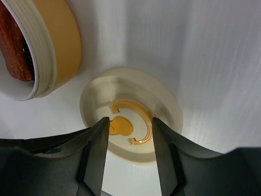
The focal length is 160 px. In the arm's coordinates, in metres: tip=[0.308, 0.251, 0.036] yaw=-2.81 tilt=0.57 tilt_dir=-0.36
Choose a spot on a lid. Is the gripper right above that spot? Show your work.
Lid: pixel (126, 86)
Going straight down, the gripper lands at: (134, 115)
Offset right in the picture: about -0.009 m
Offset up in the picture: about 0.029 m
Picture right, in the arm's axes = (cos(yaw), sin(yaw)) = (cos(-2.81), sin(-2.81)) = (-0.946, -0.326)
Picture up, in the arm's axes = (-sin(yaw), cos(yaw)) = (0.326, -0.946)
Move = offset right * picture right + offset up * picture up = -0.009 * (-0.946, -0.326) + 0.029 * (0.326, -0.946) = (0.018, -0.025) m
Goal = tip + move = (0.308, 0.251) + (0.018, -0.025) = (0.326, 0.226) m
Length of the move = sqrt(0.018^2 + (-0.025)^2) = 0.031 m
Lined up (within 0.02 m)? 0.031 >= 0.02, so no
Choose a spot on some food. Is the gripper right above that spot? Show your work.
Food: pixel (14, 45)
Going straight down, the gripper lands at: (134, 115)
Offset right in the picture: about -0.108 m
Offset up in the picture: about 0.063 m
Picture right, in the arm's axes = (cos(yaw), sin(yaw)) = (cos(-2.81), sin(-2.81)) = (-0.946, -0.326)
Picture up, in the arm's axes = (-sin(yaw), cos(yaw)) = (0.326, -0.946)
Move = offset right * picture right + offset up * picture up = -0.108 * (-0.946, -0.326) + 0.063 * (0.326, -0.946) = (0.123, -0.024) m
Goal = tip + move = (0.308, 0.251) + (0.123, -0.024) = (0.431, 0.227) m
Length of the move = sqrt(0.123^2 + (-0.024)^2) = 0.125 m
Lined up (within 0.02 m)? 0.125 >= 0.02, so no
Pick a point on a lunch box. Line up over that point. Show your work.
Lunch box: pixel (61, 36)
Going straight down, the gripper lands at: (134, 115)
Offset right in the picture: about -0.061 m
Offset up in the picture: about 0.071 m
Picture right, in the arm's axes = (cos(yaw), sin(yaw)) = (cos(-2.81), sin(-2.81)) = (-0.946, -0.326)
Picture up, in the arm's axes = (-sin(yaw), cos(yaw)) = (0.326, -0.946)
Move = offset right * picture right + offset up * picture up = -0.061 * (-0.946, -0.326) + 0.071 * (0.326, -0.946) = (0.081, -0.047) m
Goal = tip + move = (0.308, 0.251) + (0.081, -0.047) = (0.389, 0.204) m
Length of the move = sqrt(0.081^2 + (-0.047)^2) = 0.094 m
Lined up before moving (within 0.02 m)? 0.094 >= 0.02, so no
